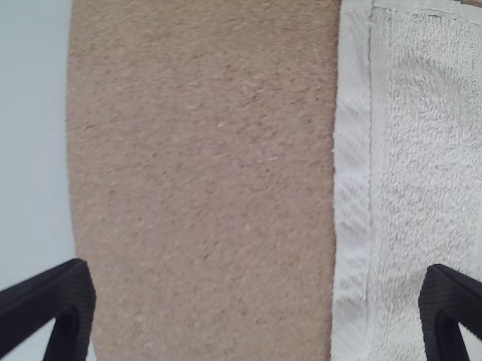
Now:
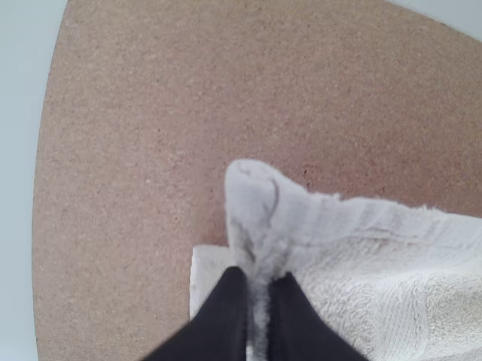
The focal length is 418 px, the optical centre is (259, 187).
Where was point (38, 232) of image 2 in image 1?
[80, 228]
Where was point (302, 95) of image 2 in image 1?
out of view
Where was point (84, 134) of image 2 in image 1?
[124, 82]
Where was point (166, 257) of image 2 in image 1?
[264, 232]
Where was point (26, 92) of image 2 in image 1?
[45, 54]
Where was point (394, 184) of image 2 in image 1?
out of view
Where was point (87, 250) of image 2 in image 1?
[150, 240]
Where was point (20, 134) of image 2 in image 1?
[43, 106]
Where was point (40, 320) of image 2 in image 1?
[100, 348]
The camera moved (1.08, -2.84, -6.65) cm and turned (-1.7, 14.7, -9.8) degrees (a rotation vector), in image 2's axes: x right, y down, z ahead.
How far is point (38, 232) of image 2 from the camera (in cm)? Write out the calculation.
In image 1: (80, 228)
Lens distortion: too large to triangulate
Depth by eye: about 19.9 cm
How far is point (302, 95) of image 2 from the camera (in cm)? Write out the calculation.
In image 1: out of view, so can't triangulate
Depth by eye: about 21.1 cm
